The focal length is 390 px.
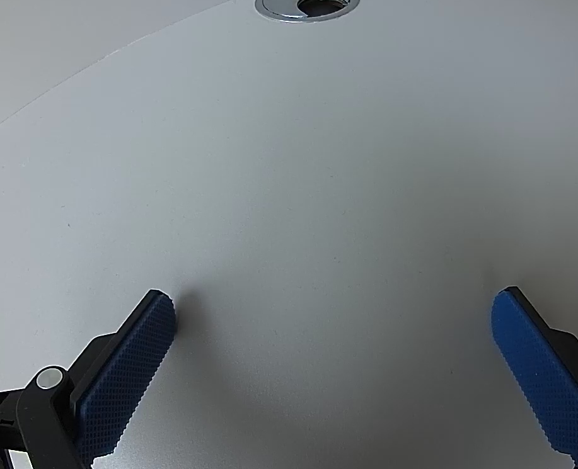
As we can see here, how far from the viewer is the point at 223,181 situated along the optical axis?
150mm

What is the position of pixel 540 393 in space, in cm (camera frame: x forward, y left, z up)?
(7.5, -6.0, -4.1)

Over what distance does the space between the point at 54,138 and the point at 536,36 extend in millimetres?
291

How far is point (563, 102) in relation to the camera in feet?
0.494

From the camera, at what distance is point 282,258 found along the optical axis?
0.431ft

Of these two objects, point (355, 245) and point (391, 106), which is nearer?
point (355, 245)

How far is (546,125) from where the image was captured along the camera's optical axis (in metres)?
0.144

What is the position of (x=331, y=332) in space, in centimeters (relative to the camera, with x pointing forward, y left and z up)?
(11.8, -1.3, -3.0)

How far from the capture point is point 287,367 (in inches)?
4.51

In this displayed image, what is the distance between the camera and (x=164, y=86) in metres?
0.185

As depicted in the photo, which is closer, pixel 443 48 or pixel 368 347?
pixel 368 347

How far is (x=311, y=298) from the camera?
124 millimetres

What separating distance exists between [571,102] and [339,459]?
192 mm

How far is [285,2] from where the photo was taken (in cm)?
20.9

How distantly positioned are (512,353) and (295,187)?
0.095 metres

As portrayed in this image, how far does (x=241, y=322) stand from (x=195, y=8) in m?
0.205

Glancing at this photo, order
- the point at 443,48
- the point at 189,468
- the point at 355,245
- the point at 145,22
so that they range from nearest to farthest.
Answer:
1. the point at 189,468
2. the point at 355,245
3. the point at 443,48
4. the point at 145,22
